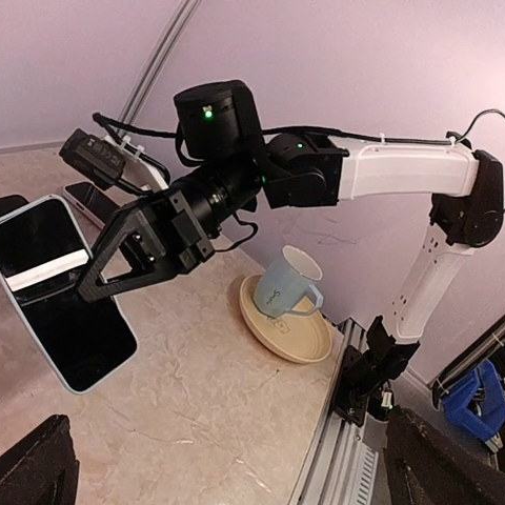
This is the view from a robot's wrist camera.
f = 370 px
Operator: Left or right of the gripper: the phone located at (38, 251)?
Robot: Left.
Operator: Along the gripper's pointing direction, how far is the fingertip plane from the phone located at (38, 251)?
Robot: 0.17 m.
